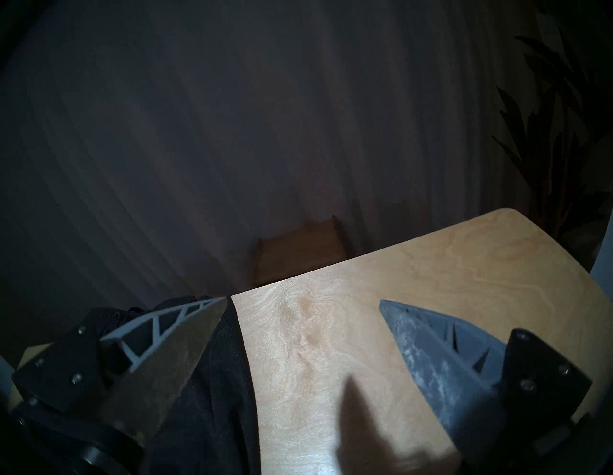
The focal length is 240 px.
The surface at (510, 165) — depth? Answer: 85.6 cm.
Along the viewing direction, how far away is the surface at (485, 171)? Answer: 87.1 cm.
Work out how far the surface at (266, 273) is from the camera's viewpoint. Answer: 92.1 cm.
Tell me the distance between the surface at (485, 171) and the surface at (233, 260). Answer: 120.7 cm.
The surface at (460, 73) closer than the surface at (198, 262)? Answer: Yes.
What distance is the surface at (360, 240) from the camera at? Answer: 109.2 cm.
Any idea how far the surface at (360, 240) is from the surface at (198, 262)? Answer: 80.1 cm.
